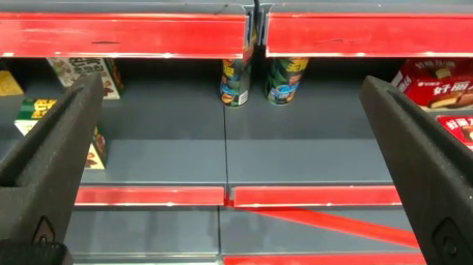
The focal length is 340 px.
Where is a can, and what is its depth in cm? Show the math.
Location: (286, 69)
Edges: (268, 73), (299, 84)
Apparent size = √((299 - 268)² + (84 - 73)²) = 33 px
Actual size ≈ 6.1 cm
Depth = focal length · actual size / apparent size = 340 · 6.1 / 33 = 62.8 cm
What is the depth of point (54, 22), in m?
0.30
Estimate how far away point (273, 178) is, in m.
0.60
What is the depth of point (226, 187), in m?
0.60
